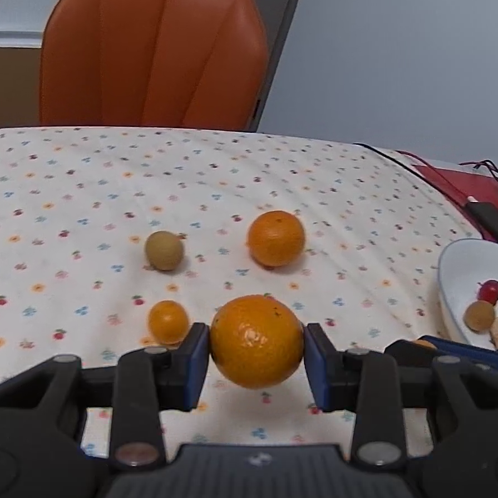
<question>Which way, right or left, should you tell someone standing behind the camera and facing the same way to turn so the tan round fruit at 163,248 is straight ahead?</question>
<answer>Left.</answer>
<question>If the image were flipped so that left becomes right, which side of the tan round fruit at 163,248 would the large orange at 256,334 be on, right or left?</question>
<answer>Left.</answer>
